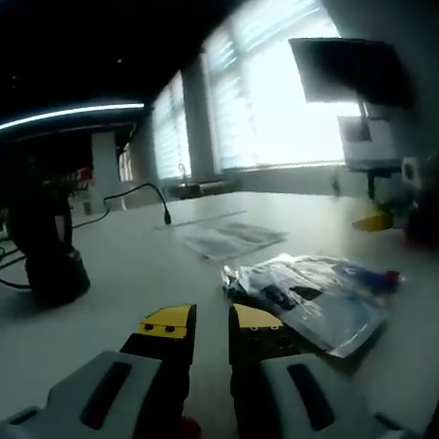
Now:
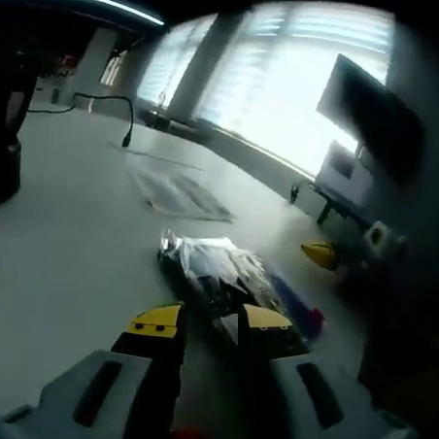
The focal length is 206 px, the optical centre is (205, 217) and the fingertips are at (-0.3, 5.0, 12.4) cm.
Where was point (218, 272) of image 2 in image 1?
[276, 280]
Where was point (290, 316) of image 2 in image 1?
[360, 288]
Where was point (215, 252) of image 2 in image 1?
[271, 267]
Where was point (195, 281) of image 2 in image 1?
[258, 294]
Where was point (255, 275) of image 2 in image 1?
[317, 269]
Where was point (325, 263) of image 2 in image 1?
[380, 225]
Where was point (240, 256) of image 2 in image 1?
[298, 262]
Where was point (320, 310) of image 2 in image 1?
[395, 269]
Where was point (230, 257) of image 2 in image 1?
[288, 266]
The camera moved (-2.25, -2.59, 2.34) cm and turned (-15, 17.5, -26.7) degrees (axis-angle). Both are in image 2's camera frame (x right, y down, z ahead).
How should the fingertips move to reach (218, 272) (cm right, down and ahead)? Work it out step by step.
Match in image 1: (276, 280)
Lens distortion: too large to triangulate
Estimated depth ≈ 17.2 cm
Right of the camera = (x - centre x) × depth / focal length = (218 - 205) × 17.2 / 206 = 1.1 cm
Down from the camera = (y - centre y) × depth / focal length = (272 - 217) × 17.2 / 206 = 4.6 cm
From the fingertips = (right, down, depth) - fingertips = (1.1, 4.6, 17.2) - (-0.3, 5.0, 12.4) = (1.4, -0.4, 4.8) cm
Between the fingers? no
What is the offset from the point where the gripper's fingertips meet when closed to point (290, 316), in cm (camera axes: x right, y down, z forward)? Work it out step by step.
Match in image 1: (360, 288)
Lens distortion: too large to triangulate
Estimated depth ≈ 16.7 cm
Right of the camera ≈ 8.1 cm
Down from the camera ≈ 9.3 cm
From the fingertips = (right, down, depth) - fingertips = (8.1, 9.3, 16.7) - (-0.3, 5.0, 12.4) = (8.4, 4.3, 4.3) cm
Between the fingers? no
